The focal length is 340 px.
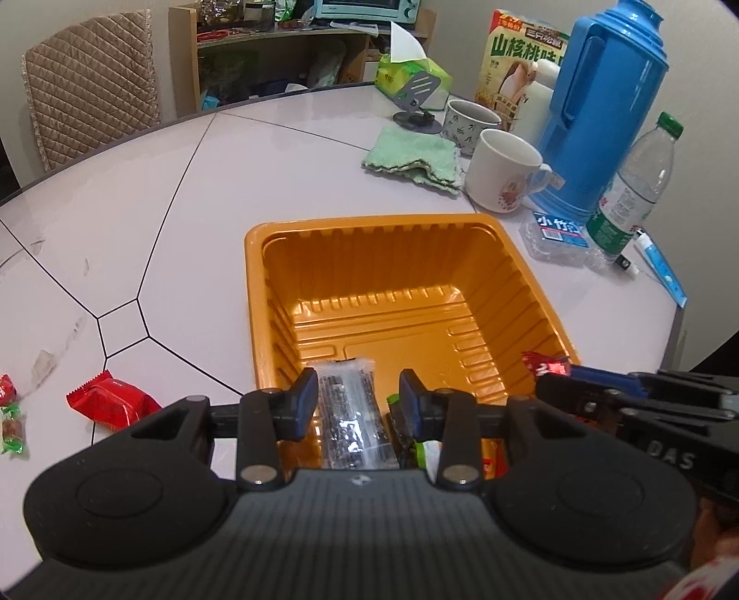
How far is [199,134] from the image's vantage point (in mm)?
444

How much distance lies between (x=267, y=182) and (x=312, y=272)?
179 mm

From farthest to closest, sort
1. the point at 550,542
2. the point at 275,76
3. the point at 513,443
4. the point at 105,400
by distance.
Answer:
the point at 275,76
the point at 105,400
the point at 513,443
the point at 550,542

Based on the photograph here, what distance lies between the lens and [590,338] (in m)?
0.312

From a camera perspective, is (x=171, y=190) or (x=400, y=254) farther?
(x=171, y=190)

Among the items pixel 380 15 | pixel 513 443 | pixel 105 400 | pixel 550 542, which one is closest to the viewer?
pixel 550 542

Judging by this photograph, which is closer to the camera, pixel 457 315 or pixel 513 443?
pixel 513 443

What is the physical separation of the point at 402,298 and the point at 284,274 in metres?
0.107

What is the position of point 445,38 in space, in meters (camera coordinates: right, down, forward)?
(0.325, -0.968, 1.025)

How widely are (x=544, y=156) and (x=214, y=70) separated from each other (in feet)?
3.976

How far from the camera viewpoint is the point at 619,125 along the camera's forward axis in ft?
1.006

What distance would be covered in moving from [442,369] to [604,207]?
290mm

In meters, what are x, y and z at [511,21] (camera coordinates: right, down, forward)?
(0.259, -0.466, 0.411)

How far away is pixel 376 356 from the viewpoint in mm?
266

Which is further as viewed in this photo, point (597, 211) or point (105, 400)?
point (597, 211)

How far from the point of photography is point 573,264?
379 millimetres

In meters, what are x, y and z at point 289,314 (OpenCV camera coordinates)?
(-0.057, 0.017, 0.270)

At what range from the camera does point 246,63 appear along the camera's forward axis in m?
1.097

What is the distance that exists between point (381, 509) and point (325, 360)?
7.46 inches

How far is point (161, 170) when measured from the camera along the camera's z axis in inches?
15.00

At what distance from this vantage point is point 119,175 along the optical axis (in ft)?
1.209

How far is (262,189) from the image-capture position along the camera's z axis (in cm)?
37.6

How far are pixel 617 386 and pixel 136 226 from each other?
1.431 ft
